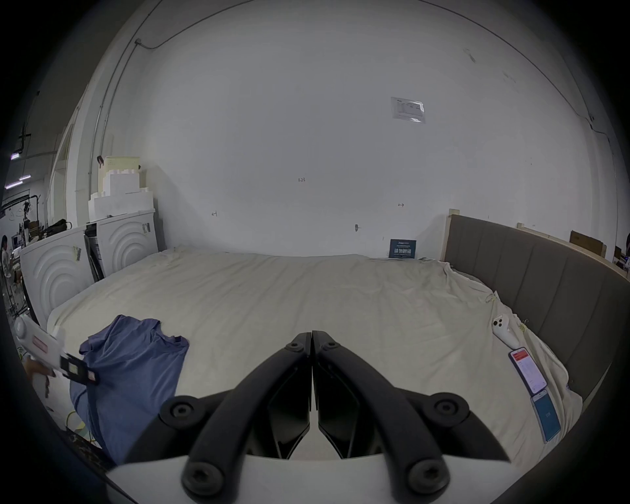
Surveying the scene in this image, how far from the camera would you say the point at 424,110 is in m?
0.84

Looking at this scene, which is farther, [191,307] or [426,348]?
[191,307]

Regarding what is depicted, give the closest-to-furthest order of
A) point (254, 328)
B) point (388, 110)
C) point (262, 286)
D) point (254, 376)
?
point (254, 376) < point (254, 328) < point (262, 286) < point (388, 110)

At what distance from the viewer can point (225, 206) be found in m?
1.17

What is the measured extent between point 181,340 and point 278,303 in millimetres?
328

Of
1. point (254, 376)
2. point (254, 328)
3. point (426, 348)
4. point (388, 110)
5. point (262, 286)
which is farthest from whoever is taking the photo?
point (388, 110)

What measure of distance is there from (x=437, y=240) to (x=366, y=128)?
841 mm

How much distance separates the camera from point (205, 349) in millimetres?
371

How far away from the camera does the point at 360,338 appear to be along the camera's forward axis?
443 mm

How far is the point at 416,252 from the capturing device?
43.48 inches

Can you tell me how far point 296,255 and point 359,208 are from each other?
492mm

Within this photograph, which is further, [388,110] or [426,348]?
[388,110]

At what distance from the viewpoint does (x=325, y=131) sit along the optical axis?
0.97 meters

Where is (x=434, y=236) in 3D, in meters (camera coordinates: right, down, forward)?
(0.781, -0.105, 1.061)

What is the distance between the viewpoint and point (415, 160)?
95.0cm

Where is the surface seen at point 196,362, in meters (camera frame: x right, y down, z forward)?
(-0.278, 0.257, 0.326)

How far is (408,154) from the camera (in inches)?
37.29

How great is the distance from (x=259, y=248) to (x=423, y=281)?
39.22 inches

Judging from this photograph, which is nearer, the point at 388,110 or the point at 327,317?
the point at 327,317

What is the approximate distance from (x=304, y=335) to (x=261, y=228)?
1152 mm

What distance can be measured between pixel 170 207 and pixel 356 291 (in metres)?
1.56

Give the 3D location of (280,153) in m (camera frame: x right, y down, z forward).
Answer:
(-0.214, -0.614, 1.035)

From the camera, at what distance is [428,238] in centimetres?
107.1
